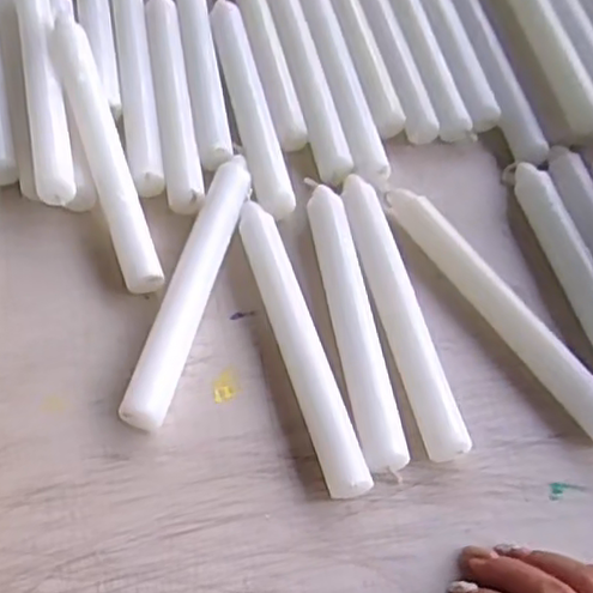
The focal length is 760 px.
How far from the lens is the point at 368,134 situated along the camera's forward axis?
1.712 feet

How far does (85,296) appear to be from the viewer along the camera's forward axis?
435 millimetres

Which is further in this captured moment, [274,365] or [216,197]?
[216,197]

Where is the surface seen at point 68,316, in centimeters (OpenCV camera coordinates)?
(-12.7, 1.2, 42.6)

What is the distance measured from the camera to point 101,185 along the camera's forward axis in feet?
1.514

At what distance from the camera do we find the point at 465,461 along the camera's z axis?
0.393m

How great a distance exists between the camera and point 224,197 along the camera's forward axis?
0.473 m

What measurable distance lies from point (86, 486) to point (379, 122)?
313 mm

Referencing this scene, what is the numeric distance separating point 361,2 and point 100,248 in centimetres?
28.4

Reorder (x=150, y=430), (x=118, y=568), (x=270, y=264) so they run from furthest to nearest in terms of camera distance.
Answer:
1. (x=270, y=264)
2. (x=150, y=430)
3. (x=118, y=568)

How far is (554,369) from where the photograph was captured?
0.423m

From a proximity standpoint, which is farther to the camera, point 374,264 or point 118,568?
point 374,264

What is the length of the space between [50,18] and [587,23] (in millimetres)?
359

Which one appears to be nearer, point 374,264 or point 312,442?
point 312,442

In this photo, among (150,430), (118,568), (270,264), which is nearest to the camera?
(118,568)

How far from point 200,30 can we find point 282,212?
0.552ft

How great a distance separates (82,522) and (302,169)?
27.4 cm

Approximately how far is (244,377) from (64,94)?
0.700ft

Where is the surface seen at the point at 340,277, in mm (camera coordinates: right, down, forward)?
(25, -9, 447)

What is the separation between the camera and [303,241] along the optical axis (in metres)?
0.478

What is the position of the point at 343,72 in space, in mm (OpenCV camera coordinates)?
(31, -147, 552)

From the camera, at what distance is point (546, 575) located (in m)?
0.323

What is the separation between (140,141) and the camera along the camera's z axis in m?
0.498
